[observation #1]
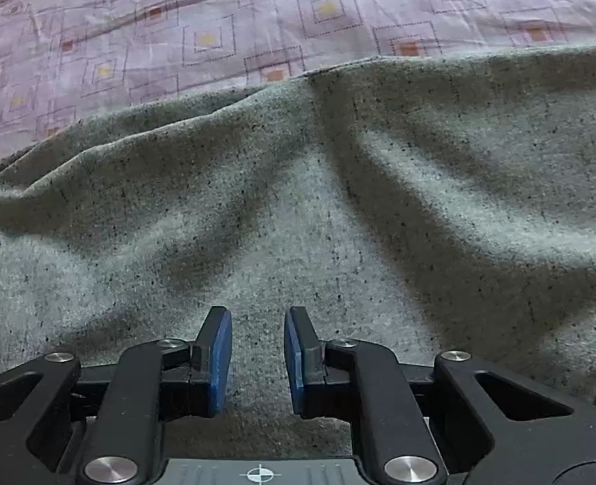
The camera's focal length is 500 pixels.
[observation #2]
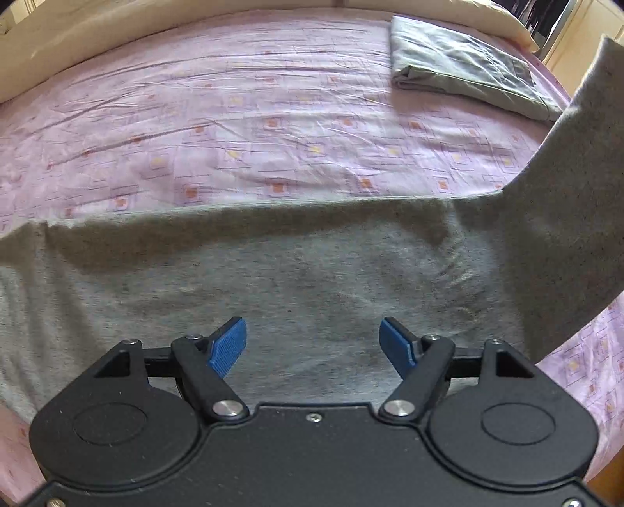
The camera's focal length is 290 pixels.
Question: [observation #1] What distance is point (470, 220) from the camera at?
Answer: 9.1 inches

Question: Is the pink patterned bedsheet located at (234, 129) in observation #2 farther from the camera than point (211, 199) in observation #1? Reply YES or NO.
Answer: YES

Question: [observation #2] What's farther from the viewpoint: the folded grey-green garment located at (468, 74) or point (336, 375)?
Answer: The folded grey-green garment located at (468, 74)

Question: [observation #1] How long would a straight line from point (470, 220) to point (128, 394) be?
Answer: 7.6 inches

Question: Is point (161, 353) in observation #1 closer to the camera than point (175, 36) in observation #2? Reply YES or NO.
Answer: YES

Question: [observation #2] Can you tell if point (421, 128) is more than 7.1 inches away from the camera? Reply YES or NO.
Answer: YES

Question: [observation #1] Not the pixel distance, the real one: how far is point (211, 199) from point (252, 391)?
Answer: 4.1 inches

